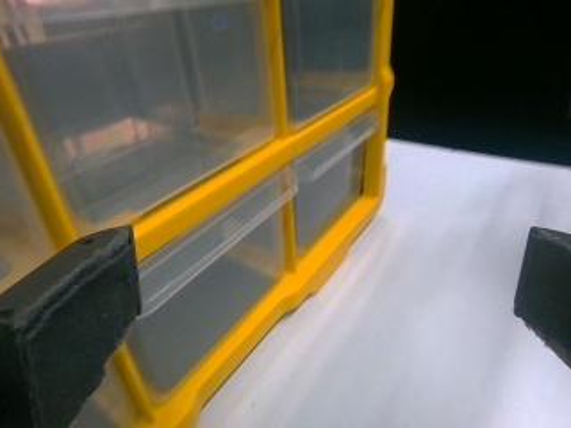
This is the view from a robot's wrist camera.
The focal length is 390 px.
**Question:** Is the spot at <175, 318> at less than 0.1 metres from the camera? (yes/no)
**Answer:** no

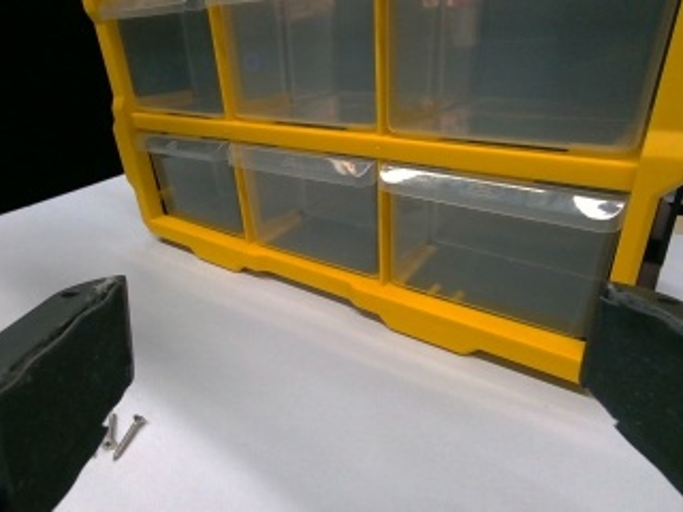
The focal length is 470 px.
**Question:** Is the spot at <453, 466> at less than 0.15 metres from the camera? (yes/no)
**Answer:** no

